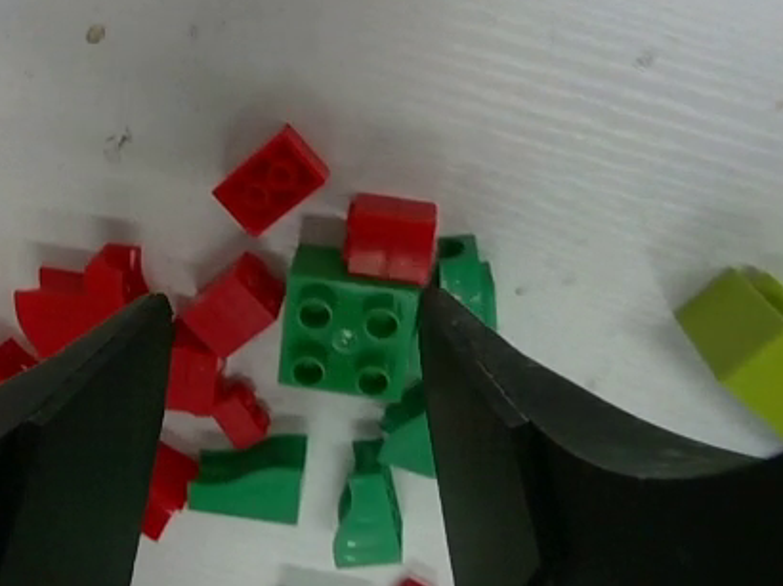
If things can only be pushed rightward in the camera's view, which of the green brick at (348, 327) or the lime brick at (764, 346) should be pushed to widen the gap between them?
the lime brick
Suppose a tracker confused the two and placed the green brick at (348, 327) at the lime brick at (764, 346)'s location. In the image, is its error toward the right or left?
right
